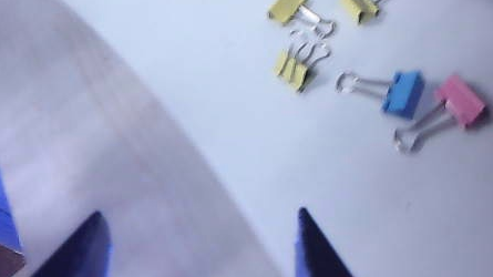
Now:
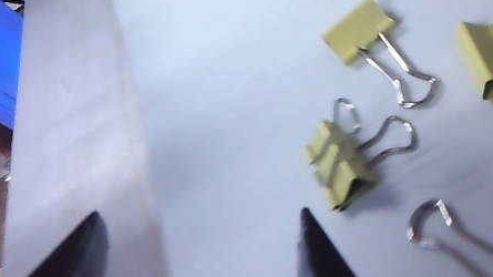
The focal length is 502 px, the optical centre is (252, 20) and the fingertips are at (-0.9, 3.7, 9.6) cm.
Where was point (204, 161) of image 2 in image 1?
[206, 93]
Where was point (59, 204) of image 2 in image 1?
[64, 187]
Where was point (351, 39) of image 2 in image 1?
[285, 10]
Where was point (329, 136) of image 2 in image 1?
[287, 58]
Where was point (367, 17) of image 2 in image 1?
out of view
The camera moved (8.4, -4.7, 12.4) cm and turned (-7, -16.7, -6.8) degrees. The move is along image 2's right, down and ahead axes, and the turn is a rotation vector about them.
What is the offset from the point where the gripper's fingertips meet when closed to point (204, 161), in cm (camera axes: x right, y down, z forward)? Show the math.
In image 1: (206, 93)
Lens distortion: small
With the camera's turn undone = (206, 93) rotated by (7, 16.7, 6.8) degrees = (349, 34)
Parallax in x = 349 − 204 = 145 px
Pixels from centre = 349 − 252 = 97 px
Depth = (focal length × move right − pixels from centre × move ahead) ÷ parallax = (502 × 8.4 − 97 × 12.4) ÷ 145 = (4216.8 − 1202.8) ÷ 145 = 3014 ÷ 145 = 20.8 cm
Right of the camera = (x − centre x) × depth ÷ focal length = (204 − 252) × 20.8 ÷ 502 = -2.0 cm
Down from the camera = (y − centre y) × depth ÷ focal length = (161 − 20) × 20.8 ÷ 502 = 5.8 cm
From the fingertips = (right, down, depth) − fingertips = (-2.0, 5.8, 20.8) − (-0.9, 3.7, 9.6) = (-1.1, 2.1, 11.2) cm
Is that point where the fingertips would close? no
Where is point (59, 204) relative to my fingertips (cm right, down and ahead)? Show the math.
In image 1: (64, 187)
Lens distortion: small
With the camera's turn undone = (64, 187) rotated by (7, 16.7, 6.8) degrees = (208, 100)
Parallax in x = 208 − 59 = 149 px
Pixels from centre = 208 − 252 = -44 px
Depth = (focal length × move right − pixels from centre × move ahead) ÷ parallax = (502 × 8.4 − (-44) × 12.4) ÷ 149 = (4216.8 − (-545.6)) ÷ 149 = 4762.4 ÷ 149 = 32.0 cm
Right of the camera ≈ -12.2 cm
Down from the camera ≈ 11.6 cm
From the fingertips = (right, down, depth) − fingertips = (-12.2, 11.6, 32.0) − (-0.9, 3.7, 9.6) = (-11.3, 7.9, 22.4) cm
Is that point where the fingertips would close? no
